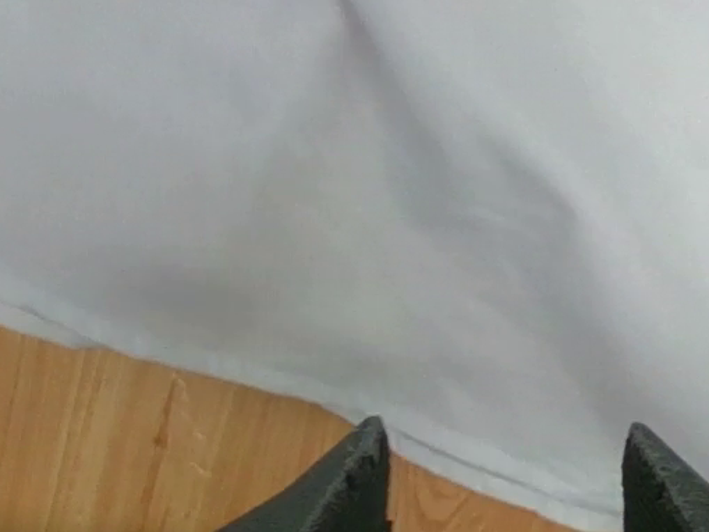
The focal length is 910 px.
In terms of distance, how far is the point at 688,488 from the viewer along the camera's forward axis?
107 millimetres

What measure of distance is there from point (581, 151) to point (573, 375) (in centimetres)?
6.2

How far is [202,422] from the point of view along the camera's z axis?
264mm

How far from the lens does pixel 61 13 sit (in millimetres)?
239

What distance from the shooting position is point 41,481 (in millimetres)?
275

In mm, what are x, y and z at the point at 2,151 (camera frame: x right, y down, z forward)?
(-88, -29, 251)

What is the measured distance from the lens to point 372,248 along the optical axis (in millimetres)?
244

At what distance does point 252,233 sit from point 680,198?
11.3cm

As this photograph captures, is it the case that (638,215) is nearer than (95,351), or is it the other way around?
(638,215)

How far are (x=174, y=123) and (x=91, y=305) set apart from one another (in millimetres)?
56

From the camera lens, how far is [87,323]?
0.854 feet

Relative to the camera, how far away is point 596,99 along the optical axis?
22.7 cm

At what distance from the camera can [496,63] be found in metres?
0.228

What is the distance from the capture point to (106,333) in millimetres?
260

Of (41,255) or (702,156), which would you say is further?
(41,255)

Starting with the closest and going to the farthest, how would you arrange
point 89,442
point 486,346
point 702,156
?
point 702,156
point 486,346
point 89,442

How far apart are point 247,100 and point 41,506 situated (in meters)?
0.134

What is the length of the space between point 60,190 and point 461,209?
0.341 feet

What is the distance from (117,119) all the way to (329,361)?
0.271 ft

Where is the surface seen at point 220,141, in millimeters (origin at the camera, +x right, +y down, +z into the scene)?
(-33, -31, 242)

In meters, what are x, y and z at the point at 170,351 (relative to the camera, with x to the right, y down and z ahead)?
(-0.049, 0.024, 0.260)

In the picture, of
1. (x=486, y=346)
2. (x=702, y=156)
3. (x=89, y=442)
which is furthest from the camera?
(x=89, y=442)
